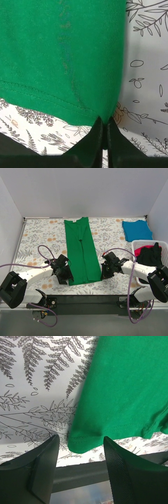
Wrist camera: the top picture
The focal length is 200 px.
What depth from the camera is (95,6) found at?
0.104 metres

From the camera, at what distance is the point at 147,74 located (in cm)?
11.3

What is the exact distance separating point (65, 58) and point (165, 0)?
71 millimetres

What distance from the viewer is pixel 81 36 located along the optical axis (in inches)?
4.67

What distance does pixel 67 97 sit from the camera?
15.3 cm

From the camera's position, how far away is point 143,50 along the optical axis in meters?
0.107

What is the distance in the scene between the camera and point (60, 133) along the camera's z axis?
19.3cm

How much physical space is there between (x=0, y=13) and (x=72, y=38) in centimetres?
5.7

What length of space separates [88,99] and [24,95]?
0.209ft

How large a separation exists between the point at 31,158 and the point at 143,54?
0.089m

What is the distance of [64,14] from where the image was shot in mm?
118

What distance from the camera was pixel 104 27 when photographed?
107 mm

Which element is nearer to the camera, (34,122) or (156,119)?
(156,119)

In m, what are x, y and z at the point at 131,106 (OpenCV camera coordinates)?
(0.032, 0.015, 0.132)

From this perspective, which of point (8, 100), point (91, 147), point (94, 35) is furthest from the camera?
point (8, 100)

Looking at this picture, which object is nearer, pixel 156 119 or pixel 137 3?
pixel 137 3

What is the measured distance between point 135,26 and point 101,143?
0.205 feet

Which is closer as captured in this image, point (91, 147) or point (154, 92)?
point (91, 147)

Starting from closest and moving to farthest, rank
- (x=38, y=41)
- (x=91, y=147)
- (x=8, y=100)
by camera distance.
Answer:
(x=91, y=147) < (x=38, y=41) < (x=8, y=100)

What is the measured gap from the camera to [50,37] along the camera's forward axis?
132 mm

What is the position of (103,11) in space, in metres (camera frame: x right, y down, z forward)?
(0.010, -0.037, 0.103)

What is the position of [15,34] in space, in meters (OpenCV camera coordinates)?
(-0.048, -0.034, 0.147)
